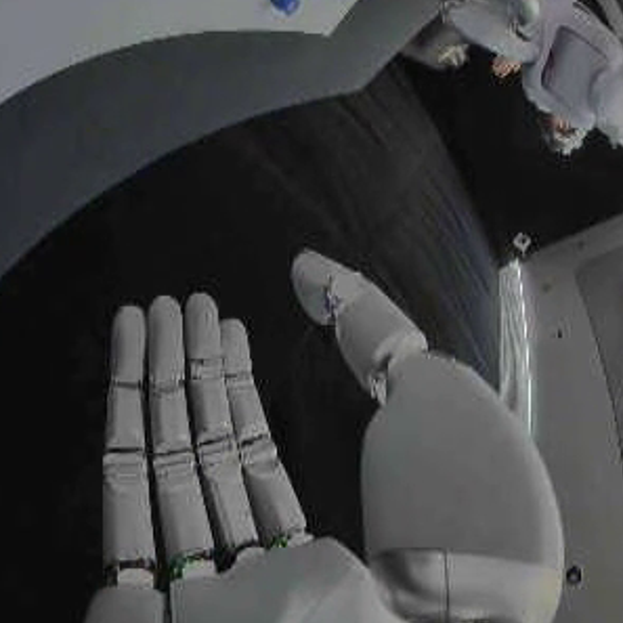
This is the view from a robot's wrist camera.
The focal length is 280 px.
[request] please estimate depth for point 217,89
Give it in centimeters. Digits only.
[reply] 28.2
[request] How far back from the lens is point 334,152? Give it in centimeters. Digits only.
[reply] 123.5
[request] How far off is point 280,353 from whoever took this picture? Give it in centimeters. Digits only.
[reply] 69.1
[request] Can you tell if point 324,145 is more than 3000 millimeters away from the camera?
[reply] No
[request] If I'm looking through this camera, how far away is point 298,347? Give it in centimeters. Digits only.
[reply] 74.1
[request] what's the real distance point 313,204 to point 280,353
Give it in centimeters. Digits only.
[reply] 50.7
